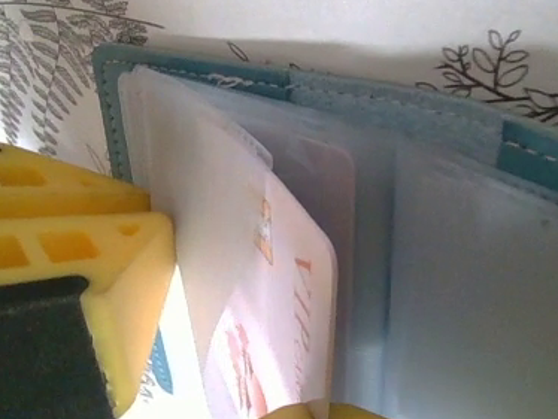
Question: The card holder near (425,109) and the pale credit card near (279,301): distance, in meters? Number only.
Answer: 0.041

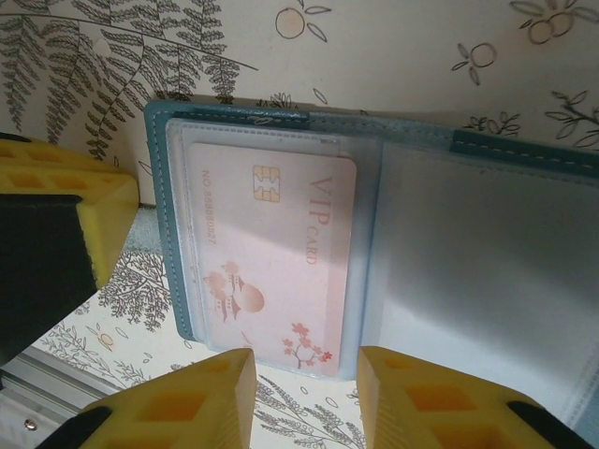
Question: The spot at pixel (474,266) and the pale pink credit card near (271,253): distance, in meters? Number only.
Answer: 0.064

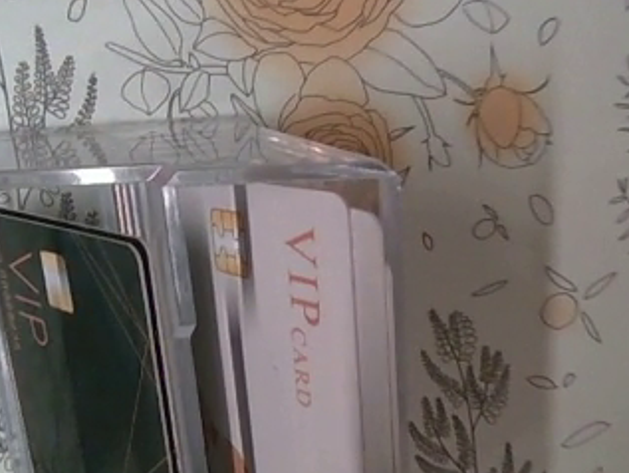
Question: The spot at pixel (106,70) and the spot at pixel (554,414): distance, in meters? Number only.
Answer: 0.132

